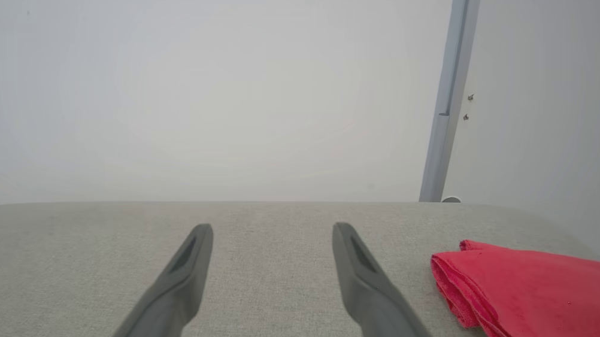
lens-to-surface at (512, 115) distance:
66 centimetres.
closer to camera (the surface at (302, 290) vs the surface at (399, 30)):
The surface at (302, 290).
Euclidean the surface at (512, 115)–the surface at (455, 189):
19 centimetres.
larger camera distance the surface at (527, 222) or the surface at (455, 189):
The surface at (455, 189).
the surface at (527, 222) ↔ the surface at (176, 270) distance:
49 centimetres.
